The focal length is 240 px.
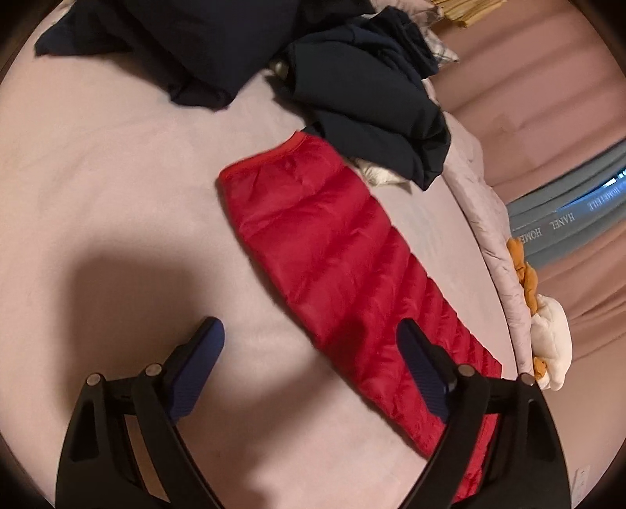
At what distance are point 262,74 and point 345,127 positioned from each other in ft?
0.414

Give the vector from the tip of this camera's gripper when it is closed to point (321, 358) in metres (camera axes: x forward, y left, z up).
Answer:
(0.002, -0.005, -0.025)

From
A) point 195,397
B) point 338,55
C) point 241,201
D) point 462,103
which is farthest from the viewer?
point 462,103

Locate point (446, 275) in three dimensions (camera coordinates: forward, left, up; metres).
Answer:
(0.309, -0.193, -0.027)

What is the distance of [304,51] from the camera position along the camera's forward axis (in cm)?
17.6

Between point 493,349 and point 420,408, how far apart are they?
39.8 centimetres

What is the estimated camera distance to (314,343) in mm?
133

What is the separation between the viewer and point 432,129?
0.754 feet

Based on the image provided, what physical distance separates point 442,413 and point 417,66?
1.474 feet

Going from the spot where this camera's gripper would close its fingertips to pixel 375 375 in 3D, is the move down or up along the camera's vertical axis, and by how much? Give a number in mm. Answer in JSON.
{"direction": "down", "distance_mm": 38}

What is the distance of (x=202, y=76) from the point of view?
0.397 ft

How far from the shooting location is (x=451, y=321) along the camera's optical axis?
21.0 cm

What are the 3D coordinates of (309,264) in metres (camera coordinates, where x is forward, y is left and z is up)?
(0.130, 0.002, -0.004)

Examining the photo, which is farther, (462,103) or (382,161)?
(462,103)

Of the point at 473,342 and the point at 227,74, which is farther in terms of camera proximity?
the point at 473,342

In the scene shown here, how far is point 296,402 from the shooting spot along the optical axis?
0.111 m

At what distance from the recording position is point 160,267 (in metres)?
0.096

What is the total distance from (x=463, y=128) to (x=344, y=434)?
49.36 inches

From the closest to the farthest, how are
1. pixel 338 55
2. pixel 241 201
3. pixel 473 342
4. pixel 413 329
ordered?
pixel 413 329 → pixel 241 201 → pixel 338 55 → pixel 473 342

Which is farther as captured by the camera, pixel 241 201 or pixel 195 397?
pixel 241 201

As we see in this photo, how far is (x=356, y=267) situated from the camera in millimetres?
151

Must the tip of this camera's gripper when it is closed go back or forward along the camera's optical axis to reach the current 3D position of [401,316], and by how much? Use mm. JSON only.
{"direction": "forward", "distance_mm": 32}

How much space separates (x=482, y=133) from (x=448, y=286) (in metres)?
1.193

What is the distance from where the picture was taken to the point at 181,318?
9.4 cm

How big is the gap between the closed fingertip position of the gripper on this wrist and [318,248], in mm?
40

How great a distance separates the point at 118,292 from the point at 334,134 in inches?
8.55

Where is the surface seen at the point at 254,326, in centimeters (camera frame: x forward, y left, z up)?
(11.6, 3.0, -3.5)
